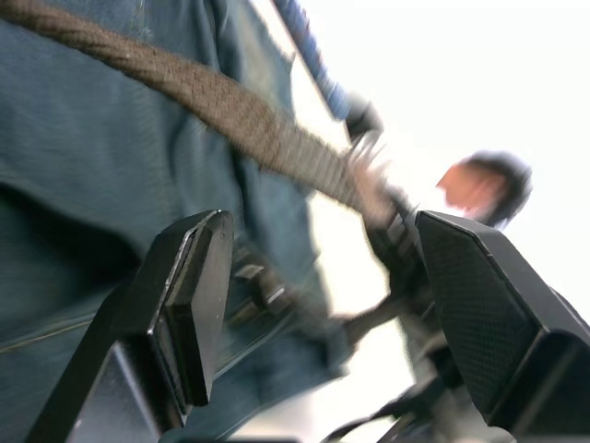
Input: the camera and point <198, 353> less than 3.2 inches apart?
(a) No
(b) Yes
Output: b
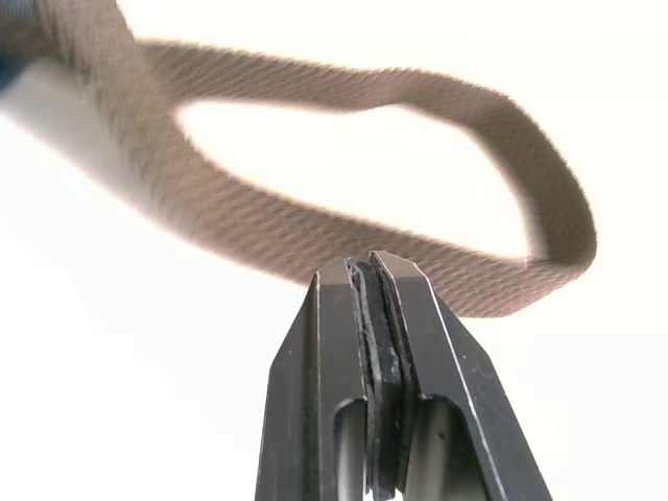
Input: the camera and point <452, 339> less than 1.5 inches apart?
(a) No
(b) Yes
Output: a
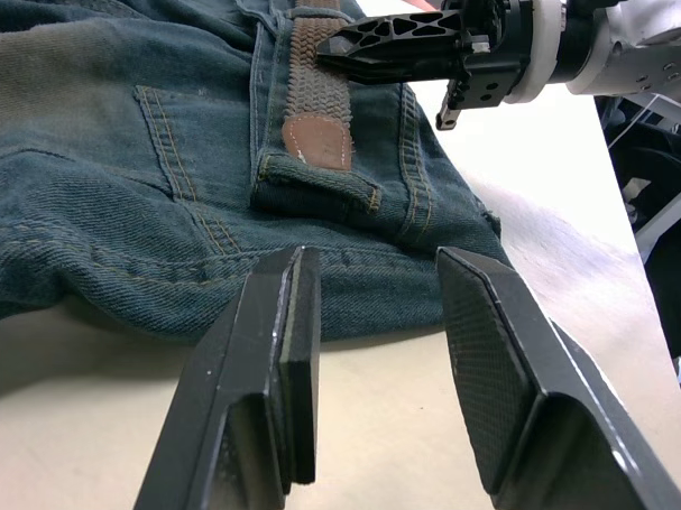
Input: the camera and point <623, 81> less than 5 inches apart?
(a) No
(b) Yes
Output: a
